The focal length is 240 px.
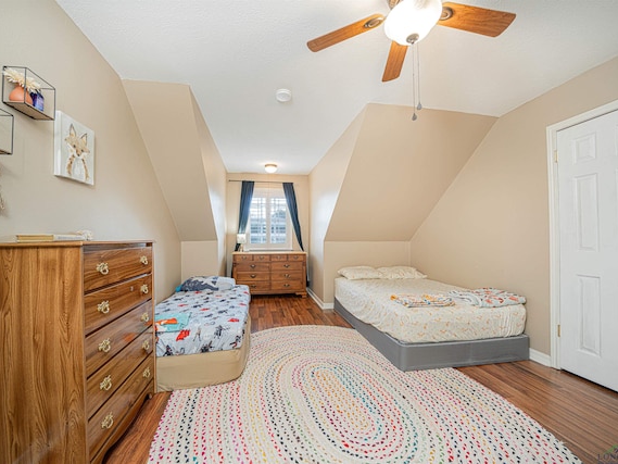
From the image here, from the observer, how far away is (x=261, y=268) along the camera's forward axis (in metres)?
4.29

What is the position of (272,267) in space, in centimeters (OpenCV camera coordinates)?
(-69, 65, 432)

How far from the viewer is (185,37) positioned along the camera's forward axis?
1487mm

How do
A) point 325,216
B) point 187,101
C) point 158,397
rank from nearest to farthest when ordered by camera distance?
point 158,397 → point 187,101 → point 325,216

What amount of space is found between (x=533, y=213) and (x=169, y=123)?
11.5 feet

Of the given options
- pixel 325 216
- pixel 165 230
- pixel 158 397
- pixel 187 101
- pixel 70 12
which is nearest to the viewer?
pixel 70 12

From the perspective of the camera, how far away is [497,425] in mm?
1504

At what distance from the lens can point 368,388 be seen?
1844 mm

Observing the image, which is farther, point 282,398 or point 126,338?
point 282,398

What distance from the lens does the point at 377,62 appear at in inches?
69.6

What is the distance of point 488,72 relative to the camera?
1975mm

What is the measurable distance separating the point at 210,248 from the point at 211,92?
2.32 m

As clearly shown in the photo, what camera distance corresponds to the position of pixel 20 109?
1.05 meters

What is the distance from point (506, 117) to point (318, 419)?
3.31m

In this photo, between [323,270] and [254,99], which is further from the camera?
[323,270]

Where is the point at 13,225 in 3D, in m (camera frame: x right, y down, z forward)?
(-1.35, -0.03, 1.03)

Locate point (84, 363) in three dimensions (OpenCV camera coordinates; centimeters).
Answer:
(-96, 56, 97)

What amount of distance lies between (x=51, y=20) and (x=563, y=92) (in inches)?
144

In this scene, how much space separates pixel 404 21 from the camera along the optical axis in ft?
3.69

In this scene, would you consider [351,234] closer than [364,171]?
No

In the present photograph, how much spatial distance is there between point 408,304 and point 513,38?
2.10 meters

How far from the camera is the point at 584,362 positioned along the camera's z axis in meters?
1.98

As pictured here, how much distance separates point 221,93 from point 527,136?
9.54 feet
